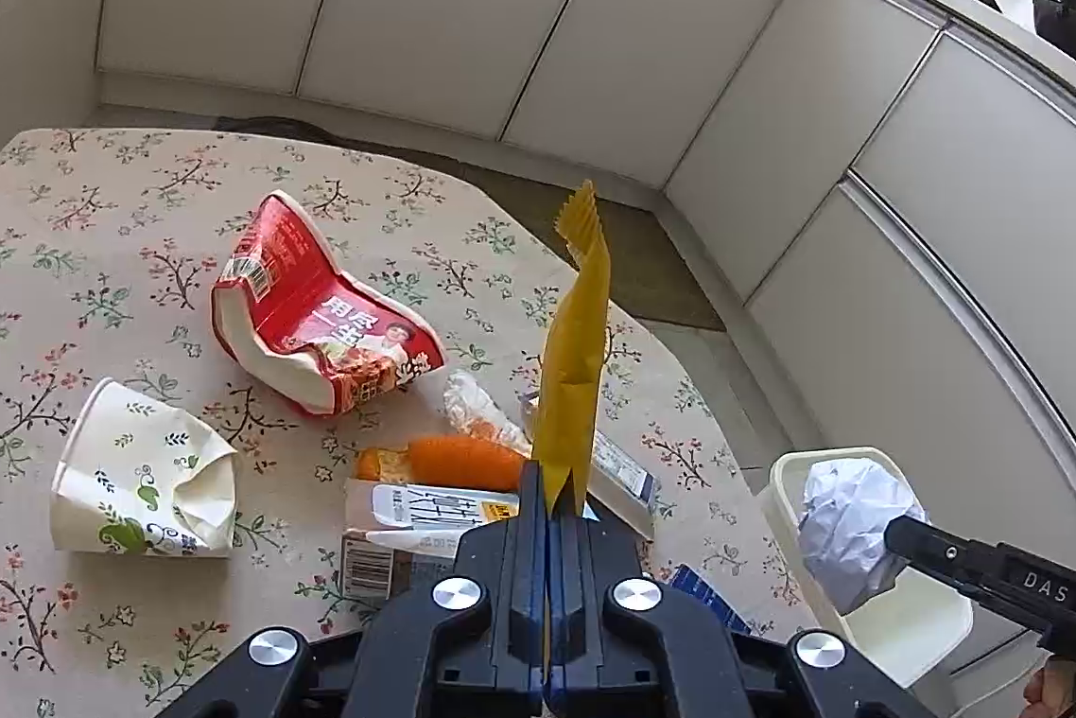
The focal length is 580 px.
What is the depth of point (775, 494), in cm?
41.6
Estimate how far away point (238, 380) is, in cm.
28.8
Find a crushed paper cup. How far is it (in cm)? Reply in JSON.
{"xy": [144, 480], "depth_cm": 19.9}
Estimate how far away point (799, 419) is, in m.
0.922
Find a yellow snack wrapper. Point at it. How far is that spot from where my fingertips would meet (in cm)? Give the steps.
Where the fingertips would meet: pixel (551, 489), depth ≈ 13.1 cm
Yellow snack wrapper: pixel (575, 339), depth ≈ 11.4 cm
Forward = object depth - fingertip depth = 11.4 - 13.1 = -1.7 cm
Right of the fingertips ≈ 0.5 cm
Down from the fingertips ≈ -3.5 cm
Total distance = √(forward² + right² + down²) = √((-1.7)² + 0.5² + (-3.5)²) = 3.9 cm
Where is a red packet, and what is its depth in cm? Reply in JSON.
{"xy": [317, 335], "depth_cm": 29.5}
